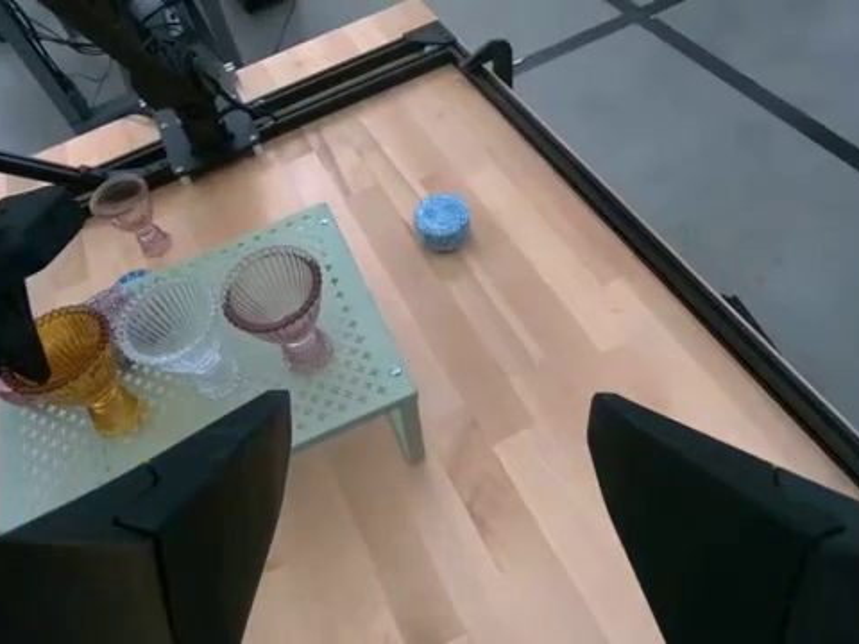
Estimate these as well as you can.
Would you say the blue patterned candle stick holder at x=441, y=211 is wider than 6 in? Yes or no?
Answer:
no
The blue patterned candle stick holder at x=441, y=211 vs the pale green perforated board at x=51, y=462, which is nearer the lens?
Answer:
pale green perforated board
